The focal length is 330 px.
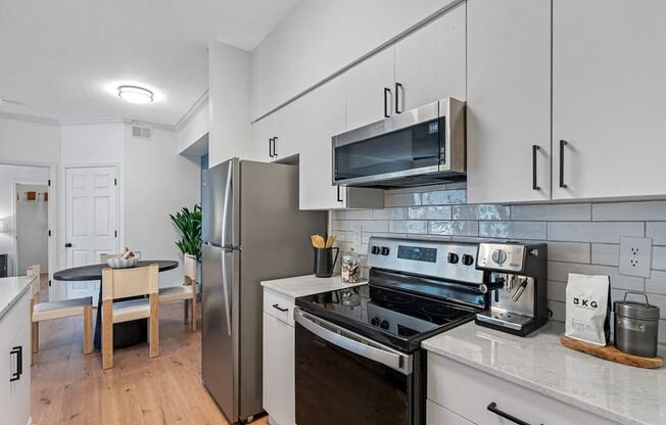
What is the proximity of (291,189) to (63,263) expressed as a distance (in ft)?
15.6

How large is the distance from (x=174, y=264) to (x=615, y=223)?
12.9 feet

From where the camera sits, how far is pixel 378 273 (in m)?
1.96

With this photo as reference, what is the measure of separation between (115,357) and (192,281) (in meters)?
1.01

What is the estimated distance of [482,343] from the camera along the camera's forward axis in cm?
109

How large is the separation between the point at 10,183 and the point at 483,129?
30.8 ft

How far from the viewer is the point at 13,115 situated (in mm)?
4684

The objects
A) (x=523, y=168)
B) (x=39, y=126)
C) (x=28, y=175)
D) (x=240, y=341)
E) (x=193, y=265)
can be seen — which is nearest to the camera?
(x=523, y=168)

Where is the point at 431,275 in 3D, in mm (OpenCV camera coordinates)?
(489, 311, 1648)

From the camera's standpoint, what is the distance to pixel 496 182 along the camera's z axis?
1.20 m

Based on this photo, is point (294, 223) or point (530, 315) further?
point (294, 223)

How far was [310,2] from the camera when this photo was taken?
2213 mm

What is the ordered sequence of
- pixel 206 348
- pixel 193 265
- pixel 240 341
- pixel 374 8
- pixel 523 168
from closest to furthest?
pixel 523 168
pixel 374 8
pixel 240 341
pixel 206 348
pixel 193 265

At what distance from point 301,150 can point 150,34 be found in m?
1.71

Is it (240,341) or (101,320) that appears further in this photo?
(101,320)

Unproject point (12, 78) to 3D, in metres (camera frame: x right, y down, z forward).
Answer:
(-3.37, -1.41, 3.50)

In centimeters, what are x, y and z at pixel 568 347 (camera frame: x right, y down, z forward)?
(74, 43, 105)

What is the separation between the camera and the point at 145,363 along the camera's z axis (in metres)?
3.04

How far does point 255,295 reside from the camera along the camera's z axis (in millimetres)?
2133

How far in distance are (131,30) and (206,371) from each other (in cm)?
273

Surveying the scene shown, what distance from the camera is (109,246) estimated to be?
5109 millimetres

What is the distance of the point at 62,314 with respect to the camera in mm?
3088
